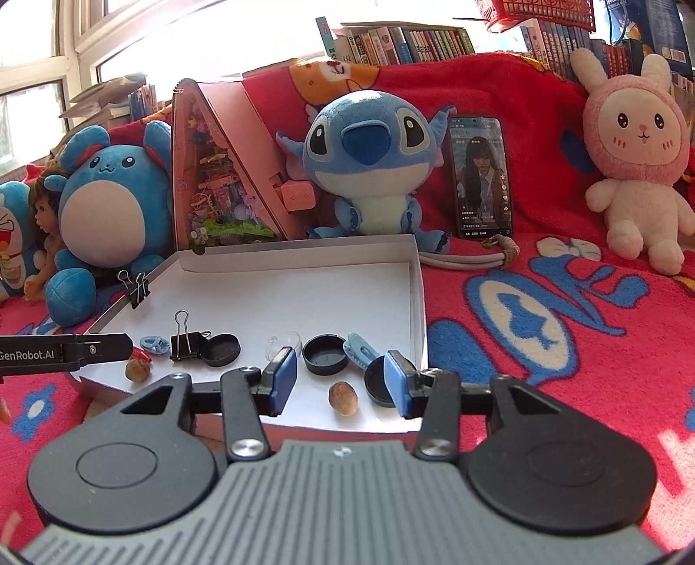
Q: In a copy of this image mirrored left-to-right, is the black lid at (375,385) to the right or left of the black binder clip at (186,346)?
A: Left.
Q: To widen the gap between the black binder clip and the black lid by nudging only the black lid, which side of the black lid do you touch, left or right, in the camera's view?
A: Left.
